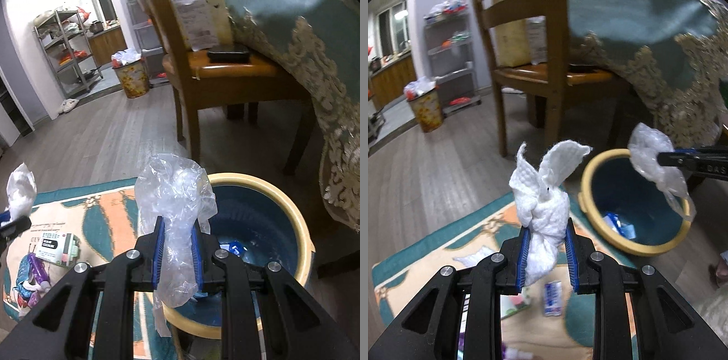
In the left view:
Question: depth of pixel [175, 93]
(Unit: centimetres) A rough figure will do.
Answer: 60cm

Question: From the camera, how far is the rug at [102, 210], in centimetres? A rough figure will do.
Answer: 33cm

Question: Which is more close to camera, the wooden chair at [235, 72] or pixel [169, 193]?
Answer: Pixel [169, 193]

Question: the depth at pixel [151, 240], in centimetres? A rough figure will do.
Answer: 9cm

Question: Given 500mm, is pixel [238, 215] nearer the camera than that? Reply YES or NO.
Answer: YES

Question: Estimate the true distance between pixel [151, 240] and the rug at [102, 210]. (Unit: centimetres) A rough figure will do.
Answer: 28cm

